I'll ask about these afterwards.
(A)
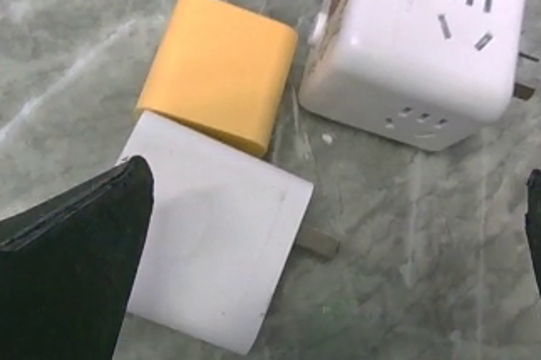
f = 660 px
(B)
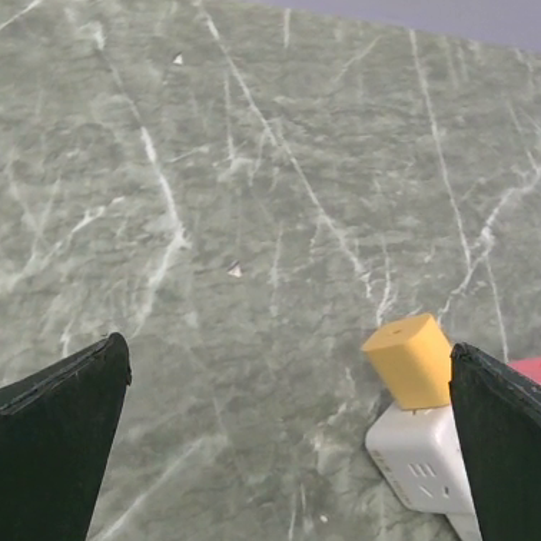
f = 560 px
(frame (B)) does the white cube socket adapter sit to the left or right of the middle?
Right
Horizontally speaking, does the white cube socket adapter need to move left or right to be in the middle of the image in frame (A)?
Left
